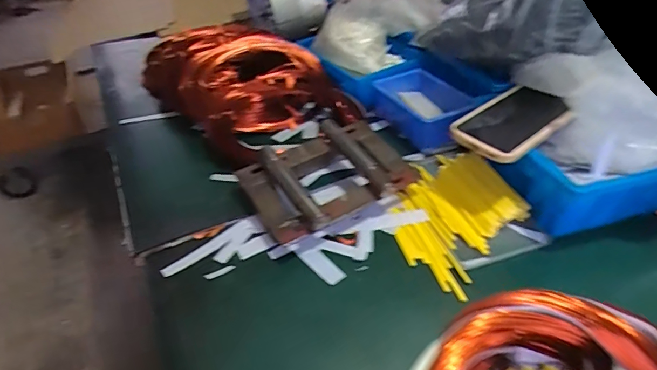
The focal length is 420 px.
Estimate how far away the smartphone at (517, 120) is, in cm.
50.0
